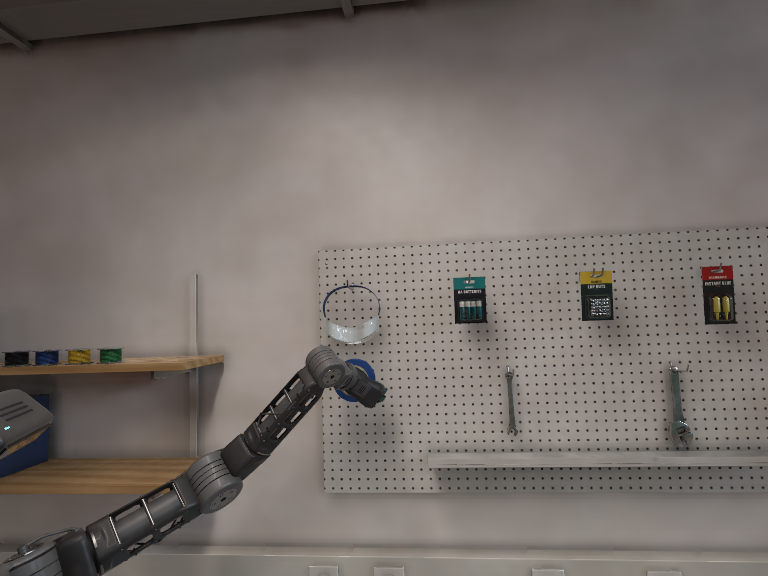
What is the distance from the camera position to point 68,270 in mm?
1401

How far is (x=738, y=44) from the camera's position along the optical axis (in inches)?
49.19

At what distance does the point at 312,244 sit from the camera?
4.360ft

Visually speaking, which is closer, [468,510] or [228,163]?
[468,510]

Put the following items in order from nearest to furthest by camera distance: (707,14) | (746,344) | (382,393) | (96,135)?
(382,393) → (746,344) → (707,14) → (96,135)

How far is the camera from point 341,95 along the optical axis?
4.443 feet

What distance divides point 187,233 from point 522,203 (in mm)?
1031

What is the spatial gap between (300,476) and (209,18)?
56.89 inches

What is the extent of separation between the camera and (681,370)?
112.9 cm

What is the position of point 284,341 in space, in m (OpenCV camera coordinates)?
(-0.300, 0.162, 1.316)

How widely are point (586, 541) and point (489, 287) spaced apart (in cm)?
74.2

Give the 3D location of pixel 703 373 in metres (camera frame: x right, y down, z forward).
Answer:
(0.860, 0.230, 1.173)

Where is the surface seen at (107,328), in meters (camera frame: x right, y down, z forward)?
(-0.872, 0.128, 1.374)

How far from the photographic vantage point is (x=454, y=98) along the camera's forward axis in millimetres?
1319

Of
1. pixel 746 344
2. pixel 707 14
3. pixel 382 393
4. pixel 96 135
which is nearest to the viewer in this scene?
pixel 382 393

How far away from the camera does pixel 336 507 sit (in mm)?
1266

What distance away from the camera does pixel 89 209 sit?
1.409 metres

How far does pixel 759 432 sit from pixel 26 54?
2.512 m

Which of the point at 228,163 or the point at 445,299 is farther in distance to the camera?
the point at 228,163

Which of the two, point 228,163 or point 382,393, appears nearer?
point 382,393

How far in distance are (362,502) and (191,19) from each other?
62.01 inches

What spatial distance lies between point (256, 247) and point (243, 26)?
72.2 cm

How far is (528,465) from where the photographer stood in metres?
1.107
